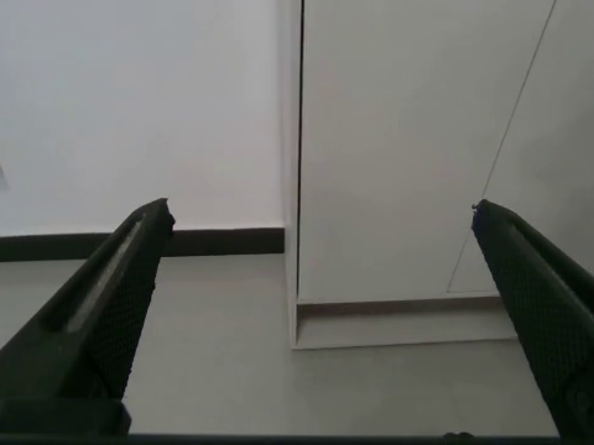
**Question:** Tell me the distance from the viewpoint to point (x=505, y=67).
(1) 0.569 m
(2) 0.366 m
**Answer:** 2

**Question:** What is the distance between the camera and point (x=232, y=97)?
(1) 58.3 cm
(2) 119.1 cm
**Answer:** 1

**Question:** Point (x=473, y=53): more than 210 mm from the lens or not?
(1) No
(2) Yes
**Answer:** 2

